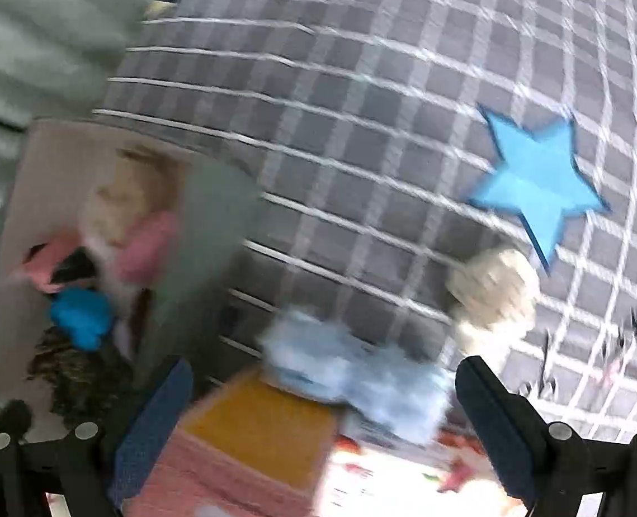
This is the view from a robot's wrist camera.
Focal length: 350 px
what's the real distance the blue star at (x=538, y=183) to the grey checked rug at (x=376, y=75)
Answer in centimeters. 15.0 cm
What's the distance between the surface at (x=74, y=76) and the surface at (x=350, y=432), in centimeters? 92.0 cm
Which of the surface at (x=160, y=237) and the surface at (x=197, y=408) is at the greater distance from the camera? The surface at (x=160, y=237)
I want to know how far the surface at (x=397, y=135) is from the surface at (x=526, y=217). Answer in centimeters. 11.4 cm
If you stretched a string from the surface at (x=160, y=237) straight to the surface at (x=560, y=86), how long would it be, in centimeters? 34.0 cm
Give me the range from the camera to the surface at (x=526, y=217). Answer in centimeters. 22.0 cm
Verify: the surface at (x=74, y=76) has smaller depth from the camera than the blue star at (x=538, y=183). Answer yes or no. No
